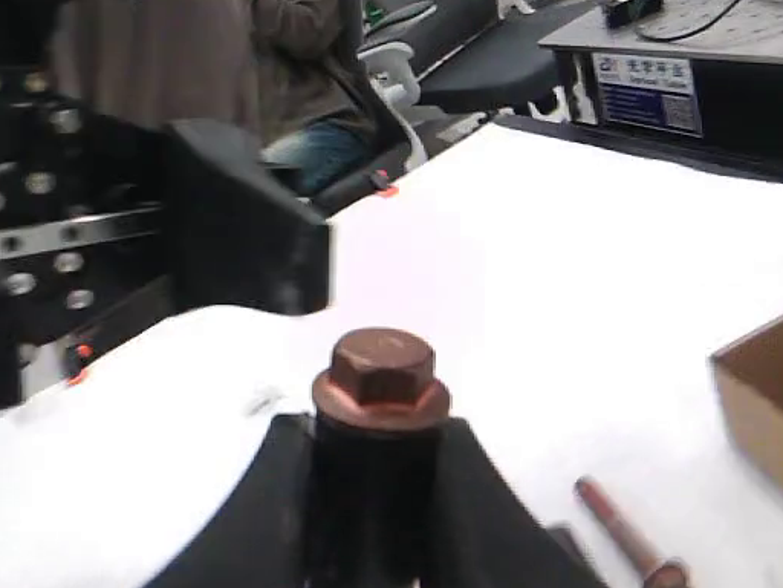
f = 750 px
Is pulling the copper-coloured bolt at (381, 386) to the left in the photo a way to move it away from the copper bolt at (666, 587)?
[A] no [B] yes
B
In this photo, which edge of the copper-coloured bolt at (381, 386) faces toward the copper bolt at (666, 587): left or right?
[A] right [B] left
A
